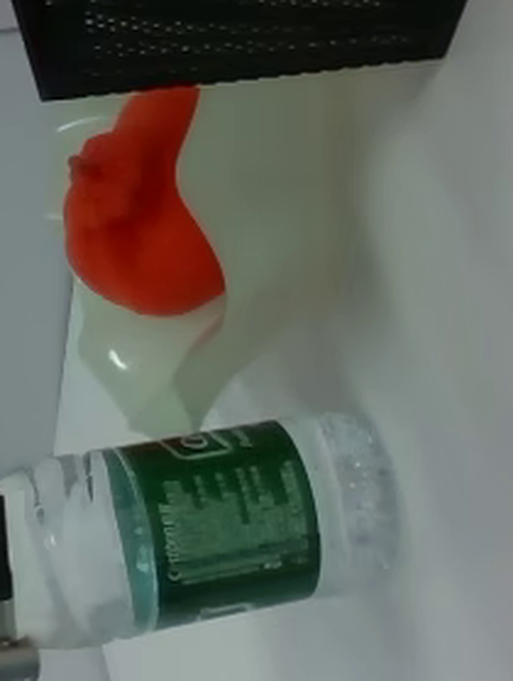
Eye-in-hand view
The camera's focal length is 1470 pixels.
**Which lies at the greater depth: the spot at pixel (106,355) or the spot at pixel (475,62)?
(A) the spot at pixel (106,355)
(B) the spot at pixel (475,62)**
A

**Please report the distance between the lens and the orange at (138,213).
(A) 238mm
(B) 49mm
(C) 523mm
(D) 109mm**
C

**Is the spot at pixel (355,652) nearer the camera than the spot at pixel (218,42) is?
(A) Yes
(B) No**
B

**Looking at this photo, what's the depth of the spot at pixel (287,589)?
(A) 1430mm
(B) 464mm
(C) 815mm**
B

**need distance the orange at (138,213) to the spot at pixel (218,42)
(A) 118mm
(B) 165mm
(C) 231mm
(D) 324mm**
B

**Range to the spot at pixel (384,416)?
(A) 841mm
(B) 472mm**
B

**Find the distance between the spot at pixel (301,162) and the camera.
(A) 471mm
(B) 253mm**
A

